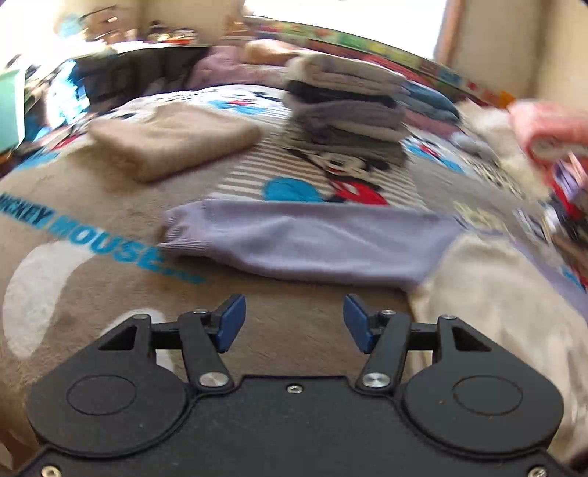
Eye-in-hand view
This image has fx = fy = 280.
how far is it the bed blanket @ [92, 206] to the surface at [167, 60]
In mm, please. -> 1846 mm
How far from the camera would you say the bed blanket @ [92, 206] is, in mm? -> 237 mm
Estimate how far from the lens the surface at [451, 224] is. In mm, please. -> 363 mm
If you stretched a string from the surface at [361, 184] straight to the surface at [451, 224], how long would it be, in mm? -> 154 mm
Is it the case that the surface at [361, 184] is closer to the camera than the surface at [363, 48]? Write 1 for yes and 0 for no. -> 1
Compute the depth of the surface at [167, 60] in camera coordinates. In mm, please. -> 1471 mm
